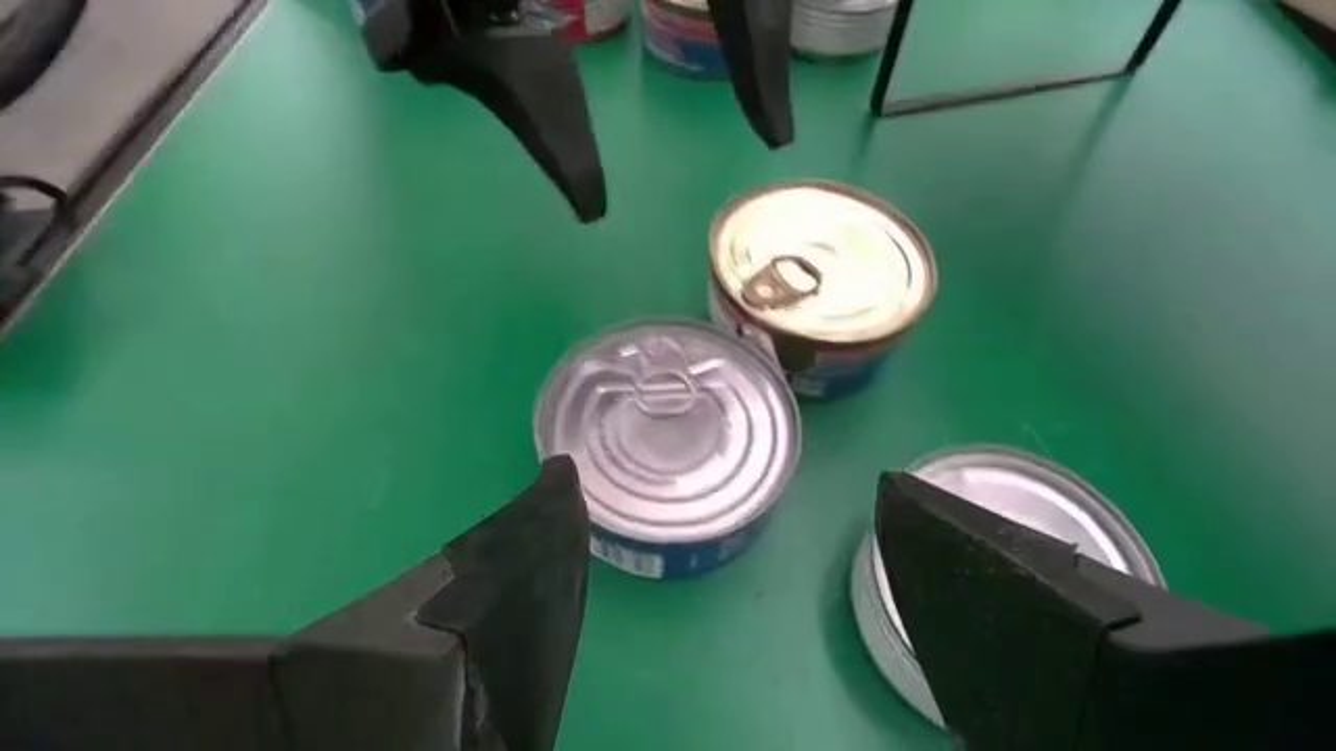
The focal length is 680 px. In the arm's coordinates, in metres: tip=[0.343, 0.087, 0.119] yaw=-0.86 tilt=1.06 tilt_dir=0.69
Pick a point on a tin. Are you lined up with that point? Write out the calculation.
Tin: pixel (664, 409)
Where the gripper would land if lowered vertically: (696, 699)
Offset right in the image ≈ -0.011 m
Offset up in the image ≈ 0.082 m
Image right, in the arm's axes = (cos(yaw), sin(yaw)) = (cos(-0.86), sin(-0.86)) = (0.652, -0.758)
Image up, in the arm's axes = (-sin(yaw), cos(yaw)) = (0.758, 0.652)
Move = offset right × image right + offset up × image up = -0.011 × (0.652, -0.758) + 0.082 × (0.758, 0.652) = (0.055, 0.062) m
New position = tip + move = (0.343, 0.087) + (0.055, 0.062) = (0.398, 0.149) m
Distance to move = √(0.055² + 0.062²) = 0.083 m
Lined up (within 0.02 m)? 0.083 ≥ 0.02, so no
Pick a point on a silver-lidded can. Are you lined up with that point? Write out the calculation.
Silver-lidded can: pixel (994, 476)
Where the gripper would land if lowered vertically: (696, 699)
Offset right in the image ≈ 0.095 m
Offset up in the image ≈ 0.060 m
Image right, in the arm's axes = (cos(yaw), sin(yaw)) = (cos(-0.86), sin(-0.86)) = (0.652, -0.758)
Image up, in the arm's axes = (-sin(yaw), cos(yaw)) = (0.758, 0.652)
Move = offset right × image right + offset up × image up = 0.095 × (0.652, -0.758) + 0.060 × (0.758, 0.652) = (0.107, -0.033) m
New position = tip + move = (0.343, 0.087) + (0.107, -0.033) = (0.450, 0.054) m
Distance to move = √(0.107² + (-0.033)²) = 0.112 m
Lined up (within 0.02 m)? 0.112 ≥ 0.02, so no
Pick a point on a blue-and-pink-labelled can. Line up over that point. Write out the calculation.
Blue-and-pink-labelled can: pixel (671, 42)
Where the gripper would land if lowered vertically: (696, 699)
Offset right in the image ≈ -0.013 m
Offset up in the image ≈ 0.358 m
Image right, in the arm's axes = (cos(yaw), sin(yaw)) = (cos(-0.86), sin(-0.86)) = (0.652, -0.758)
Image up, in the arm's axes = (-sin(yaw), cos(yaw)) = (0.758, 0.652)
Move = offset right × image right + offset up × image up = -0.013 × (0.652, -0.758) + 0.358 × (0.758, 0.652) = (0.263, 0.243) m
New position = tip + move = (0.343, 0.087) + (0.263, 0.243) = (0.606, 0.330) m
Distance to move = √(0.263² + 0.243²) = 0.358 m
Lined up already (within 0.02 m)? 0.358 ≥ 0.02, so no
